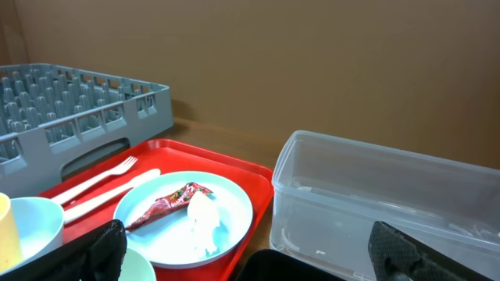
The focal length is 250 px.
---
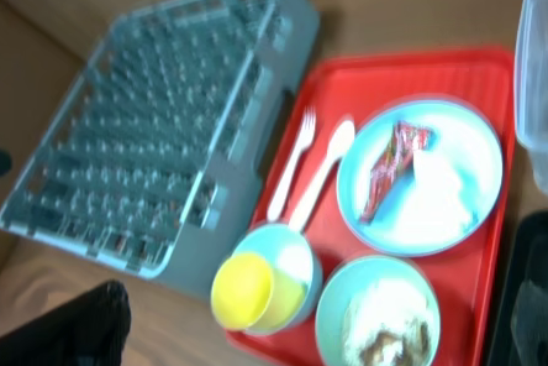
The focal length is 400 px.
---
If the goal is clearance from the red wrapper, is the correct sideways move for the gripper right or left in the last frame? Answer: left
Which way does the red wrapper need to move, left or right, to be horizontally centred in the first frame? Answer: right
